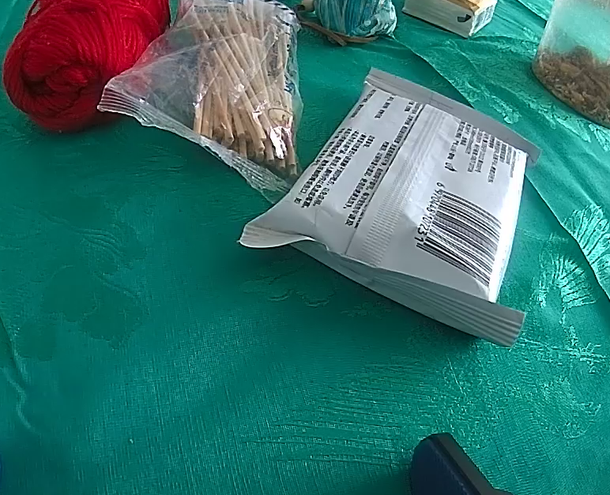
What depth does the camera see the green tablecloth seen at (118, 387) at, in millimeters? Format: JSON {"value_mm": 110}
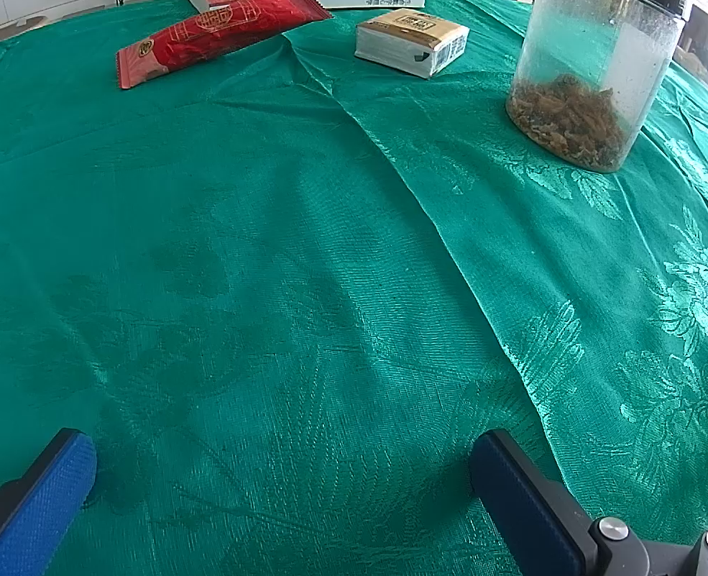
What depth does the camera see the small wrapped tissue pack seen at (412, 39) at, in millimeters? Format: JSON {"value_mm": 237}
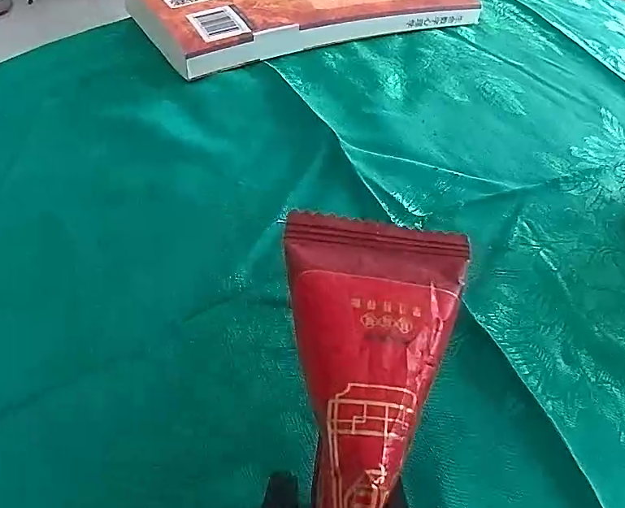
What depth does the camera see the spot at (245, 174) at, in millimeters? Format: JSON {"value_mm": 189}
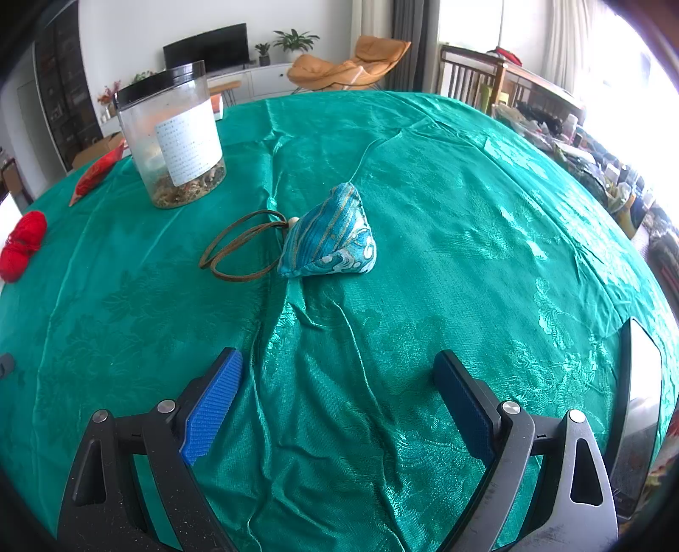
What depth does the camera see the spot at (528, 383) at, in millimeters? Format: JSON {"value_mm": 101}
